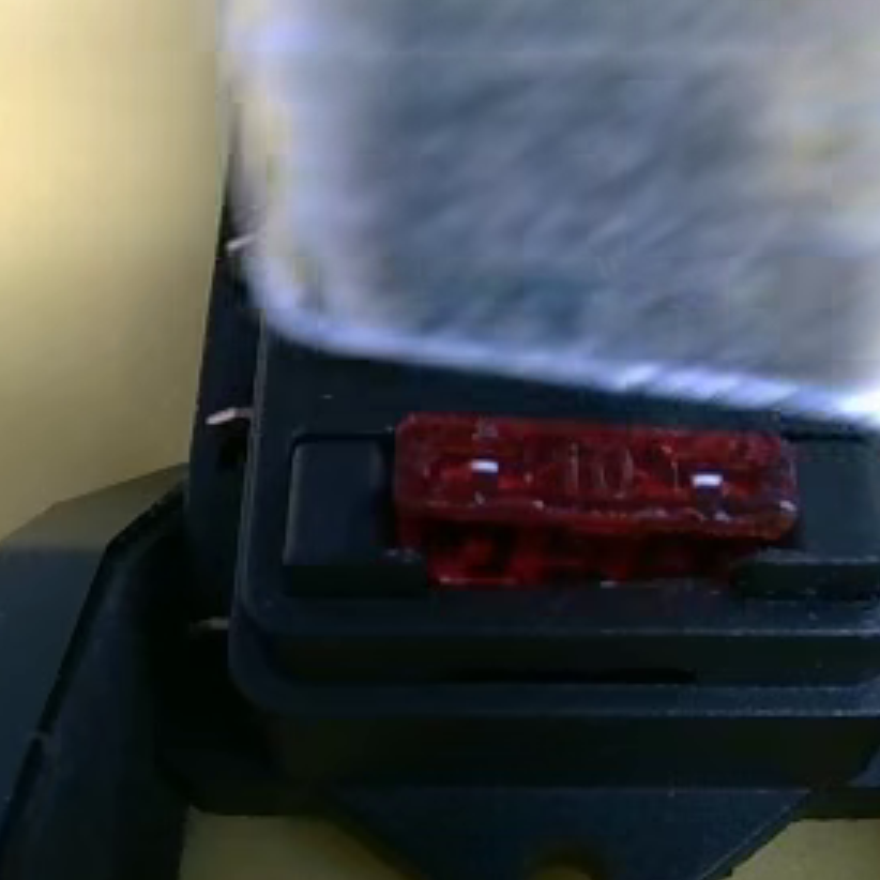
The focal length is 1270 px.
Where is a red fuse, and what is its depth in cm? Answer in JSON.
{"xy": [509, 499], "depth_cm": 6.8}
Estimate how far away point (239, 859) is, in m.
0.086
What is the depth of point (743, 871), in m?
0.086
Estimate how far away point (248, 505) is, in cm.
7.1
